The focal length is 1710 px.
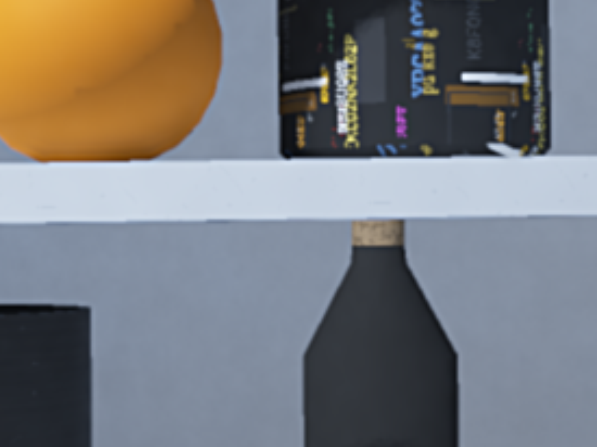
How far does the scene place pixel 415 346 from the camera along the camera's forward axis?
0.939 m

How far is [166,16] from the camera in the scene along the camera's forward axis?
0.494 m

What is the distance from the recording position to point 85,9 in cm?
48.6

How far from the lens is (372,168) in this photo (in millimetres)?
470

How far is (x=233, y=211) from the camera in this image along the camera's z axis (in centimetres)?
46.9

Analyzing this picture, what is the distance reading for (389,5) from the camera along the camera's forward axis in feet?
1.712
